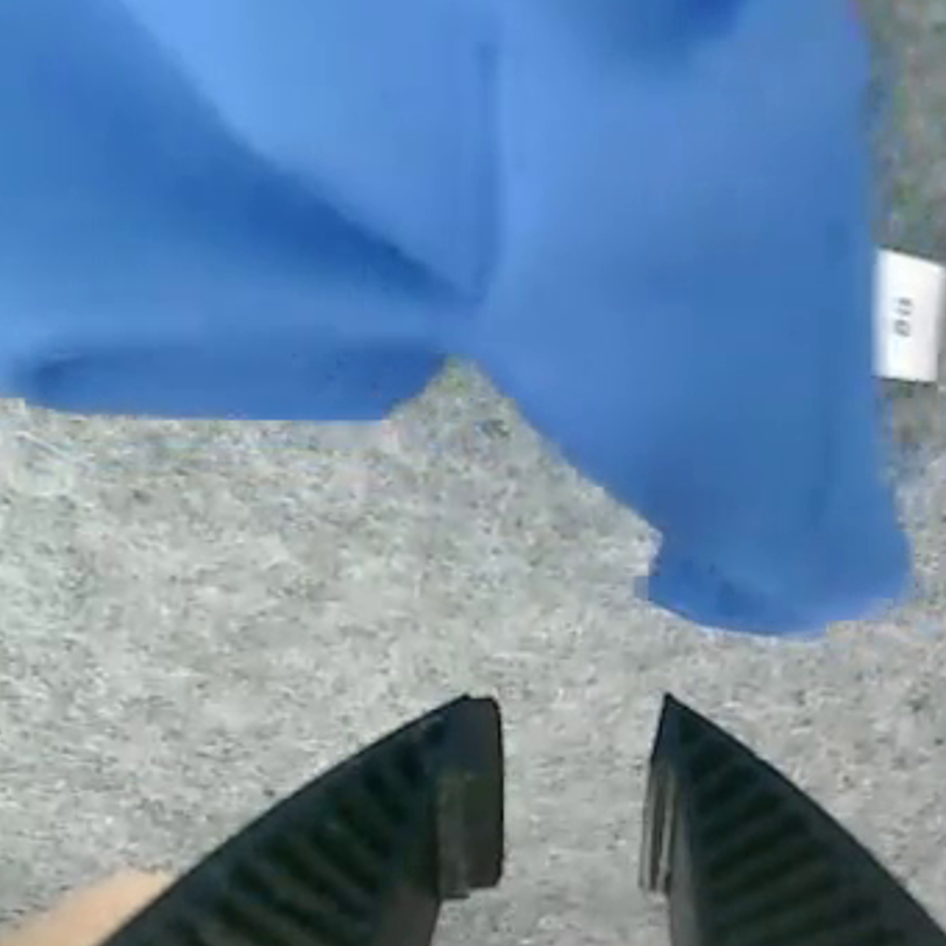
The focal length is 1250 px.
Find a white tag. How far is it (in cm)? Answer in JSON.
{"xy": [911, 315], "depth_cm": 17.4}
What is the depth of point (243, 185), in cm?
15.9
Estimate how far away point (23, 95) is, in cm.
15.7
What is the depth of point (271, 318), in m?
0.165
